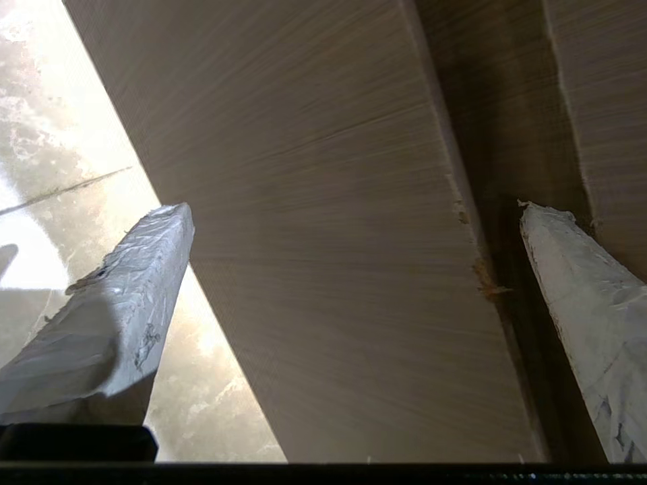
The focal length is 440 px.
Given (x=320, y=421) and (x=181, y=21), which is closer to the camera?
(x=181, y=21)

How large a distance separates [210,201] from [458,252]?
15.5 centimetres

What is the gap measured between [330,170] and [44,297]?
0.335 m

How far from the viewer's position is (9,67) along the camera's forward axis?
1.203ft

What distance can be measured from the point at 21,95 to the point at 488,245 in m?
0.415

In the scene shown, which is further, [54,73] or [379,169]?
[54,73]

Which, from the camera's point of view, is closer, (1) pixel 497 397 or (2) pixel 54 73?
(1) pixel 497 397

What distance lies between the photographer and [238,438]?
47.5cm

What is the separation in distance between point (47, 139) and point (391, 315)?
36.4 centimetres

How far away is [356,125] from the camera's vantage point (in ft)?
0.458

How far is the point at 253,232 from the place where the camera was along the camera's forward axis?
0.222 m

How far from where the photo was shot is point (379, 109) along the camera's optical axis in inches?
5.20

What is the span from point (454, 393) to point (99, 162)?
378 millimetres

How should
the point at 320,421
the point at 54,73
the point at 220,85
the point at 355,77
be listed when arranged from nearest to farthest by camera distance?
the point at 355,77 < the point at 220,85 < the point at 320,421 < the point at 54,73

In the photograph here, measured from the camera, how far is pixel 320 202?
0.553 feet

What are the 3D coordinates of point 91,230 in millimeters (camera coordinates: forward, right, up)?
(397, -213, 11)

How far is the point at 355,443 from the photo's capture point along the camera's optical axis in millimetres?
241

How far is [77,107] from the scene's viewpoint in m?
0.394

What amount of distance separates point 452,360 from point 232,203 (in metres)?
0.134

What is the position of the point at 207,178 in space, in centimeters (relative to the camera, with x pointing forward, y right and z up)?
(23.3, -6.3, 3.4)

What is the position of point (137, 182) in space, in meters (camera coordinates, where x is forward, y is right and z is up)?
(0.420, -0.181, 0.059)

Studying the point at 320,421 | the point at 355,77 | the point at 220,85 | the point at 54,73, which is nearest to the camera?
the point at 355,77

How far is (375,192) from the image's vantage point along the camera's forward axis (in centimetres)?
14.6
